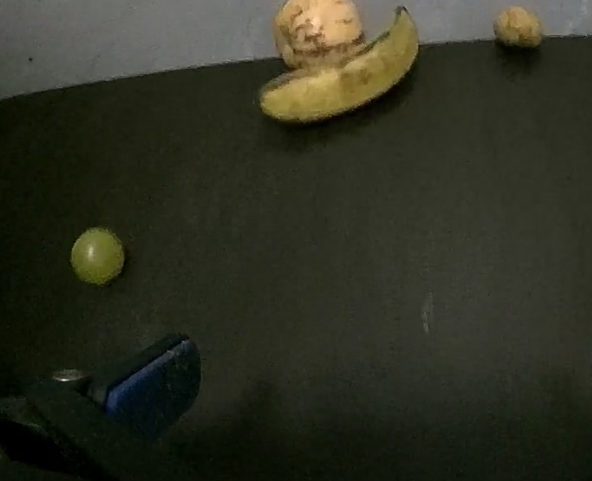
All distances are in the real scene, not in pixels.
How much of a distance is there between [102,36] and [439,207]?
28.0cm

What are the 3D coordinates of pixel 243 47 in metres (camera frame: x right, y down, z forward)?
(-0.039, -0.133, 0.411)

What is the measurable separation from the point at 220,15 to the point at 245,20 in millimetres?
18

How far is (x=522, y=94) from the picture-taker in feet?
1.110

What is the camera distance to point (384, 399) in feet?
0.777

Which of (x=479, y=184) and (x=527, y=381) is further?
(x=479, y=184)

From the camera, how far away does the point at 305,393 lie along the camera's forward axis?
0.808 ft

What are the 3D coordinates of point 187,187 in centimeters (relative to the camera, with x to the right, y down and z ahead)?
(-6.2, -2.9, 34.1)

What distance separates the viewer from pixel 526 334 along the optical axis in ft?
0.789

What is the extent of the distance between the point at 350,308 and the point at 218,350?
6.2cm

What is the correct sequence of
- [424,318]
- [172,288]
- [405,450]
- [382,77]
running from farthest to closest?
[382,77] → [172,288] → [424,318] → [405,450]

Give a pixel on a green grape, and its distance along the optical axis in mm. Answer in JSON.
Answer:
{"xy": [97, 255], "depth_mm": 288}

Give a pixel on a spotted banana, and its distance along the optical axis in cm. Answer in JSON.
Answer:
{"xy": [344, 83], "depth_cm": 33.2}

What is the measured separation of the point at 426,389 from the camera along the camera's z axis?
0.774 feet

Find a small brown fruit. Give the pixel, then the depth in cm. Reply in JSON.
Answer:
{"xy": [516, 26], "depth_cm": 35.1}

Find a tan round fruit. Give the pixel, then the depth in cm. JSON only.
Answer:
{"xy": [317, 24], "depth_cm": 34.2}

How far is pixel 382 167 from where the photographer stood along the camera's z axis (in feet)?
1.053

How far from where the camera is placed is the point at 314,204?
0.314 m

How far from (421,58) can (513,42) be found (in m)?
0.062

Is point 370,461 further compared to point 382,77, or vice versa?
point 382,77

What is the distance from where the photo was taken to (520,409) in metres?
0.220
